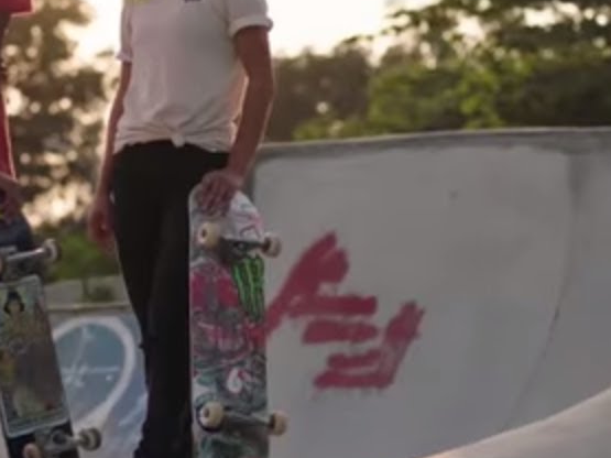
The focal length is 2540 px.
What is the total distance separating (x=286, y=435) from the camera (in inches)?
495

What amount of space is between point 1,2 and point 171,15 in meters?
0.41

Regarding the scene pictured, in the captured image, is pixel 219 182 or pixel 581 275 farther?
pixel 581 275

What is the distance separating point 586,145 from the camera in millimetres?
12416

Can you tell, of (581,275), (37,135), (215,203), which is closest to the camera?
(215,203)

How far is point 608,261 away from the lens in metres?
12.2

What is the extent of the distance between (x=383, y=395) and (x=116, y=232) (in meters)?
6.42

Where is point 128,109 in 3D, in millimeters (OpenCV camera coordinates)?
(-440, -297, 6298)

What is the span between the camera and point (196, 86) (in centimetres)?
616

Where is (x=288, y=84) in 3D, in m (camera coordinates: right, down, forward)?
(-0.43, -3.76, 65.96)

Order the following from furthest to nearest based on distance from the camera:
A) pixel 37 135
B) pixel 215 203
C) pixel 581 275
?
pixel 37 135 → pixel 581 275 → pixel 215 203

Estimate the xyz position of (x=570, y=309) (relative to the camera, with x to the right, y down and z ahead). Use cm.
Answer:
(127, 39, 1222)

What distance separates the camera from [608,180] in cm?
1229

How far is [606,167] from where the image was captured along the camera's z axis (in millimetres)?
12302

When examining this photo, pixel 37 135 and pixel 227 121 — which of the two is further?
pixel 37 135

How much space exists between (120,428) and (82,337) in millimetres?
937

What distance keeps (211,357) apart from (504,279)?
6.68 m

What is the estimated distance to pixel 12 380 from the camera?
5891 mm

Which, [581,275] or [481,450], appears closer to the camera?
[481,450]

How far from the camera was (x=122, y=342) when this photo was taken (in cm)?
1352

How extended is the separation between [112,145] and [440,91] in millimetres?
34830

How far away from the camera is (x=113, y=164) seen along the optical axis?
6342mm

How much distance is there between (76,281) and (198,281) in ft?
55.2
